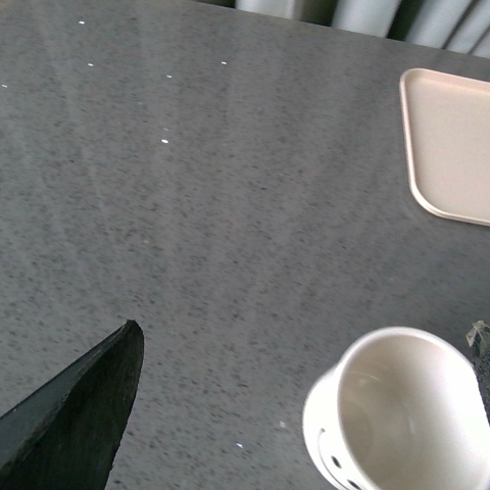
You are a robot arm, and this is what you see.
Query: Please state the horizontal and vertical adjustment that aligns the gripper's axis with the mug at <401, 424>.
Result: 8.6 centimeters right, then 17.9 centimeters down.
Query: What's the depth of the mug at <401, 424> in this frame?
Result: 28.5 centimeters.
